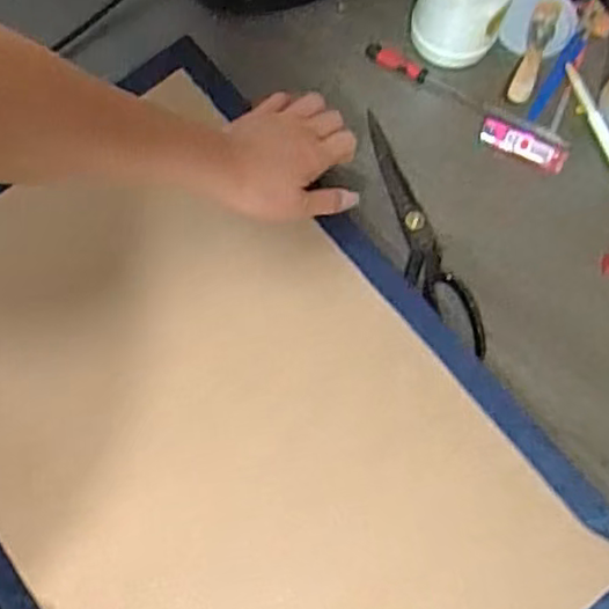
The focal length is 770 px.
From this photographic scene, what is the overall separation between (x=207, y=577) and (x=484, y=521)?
20.7 centimetres

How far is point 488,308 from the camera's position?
26.08 inches

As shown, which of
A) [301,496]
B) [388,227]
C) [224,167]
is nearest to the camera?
[224,167]

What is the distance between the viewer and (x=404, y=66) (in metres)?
0.714

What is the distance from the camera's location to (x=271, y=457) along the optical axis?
59.4cm

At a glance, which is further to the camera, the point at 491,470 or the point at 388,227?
the point at 388,227

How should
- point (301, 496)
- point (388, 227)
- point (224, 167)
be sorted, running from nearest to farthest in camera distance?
1. point (224, 167)
2. point (301, 496)
3. point (388, 227)

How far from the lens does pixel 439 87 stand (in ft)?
2.323

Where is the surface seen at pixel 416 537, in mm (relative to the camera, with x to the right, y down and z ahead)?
(80, 170, 570)

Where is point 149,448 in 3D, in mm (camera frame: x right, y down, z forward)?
(-122, 114, 597)

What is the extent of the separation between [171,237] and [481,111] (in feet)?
0.970

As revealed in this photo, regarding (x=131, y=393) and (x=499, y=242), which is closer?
(x=131, y=393)

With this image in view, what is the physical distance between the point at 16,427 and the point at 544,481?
406 millimetres

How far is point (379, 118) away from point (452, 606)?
410mm

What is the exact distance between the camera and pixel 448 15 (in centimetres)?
67.4

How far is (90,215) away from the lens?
24.71 inches

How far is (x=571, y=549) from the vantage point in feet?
1.859

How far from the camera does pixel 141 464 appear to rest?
1.944ft

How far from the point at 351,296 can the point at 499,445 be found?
15.7cm

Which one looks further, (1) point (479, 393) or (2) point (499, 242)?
(2) point (499, 242)

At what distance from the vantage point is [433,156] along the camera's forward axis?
2.261 ft

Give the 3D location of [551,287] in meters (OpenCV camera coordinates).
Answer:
(0.204, -0.014, 0.665)

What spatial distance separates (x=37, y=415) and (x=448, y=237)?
376 mm
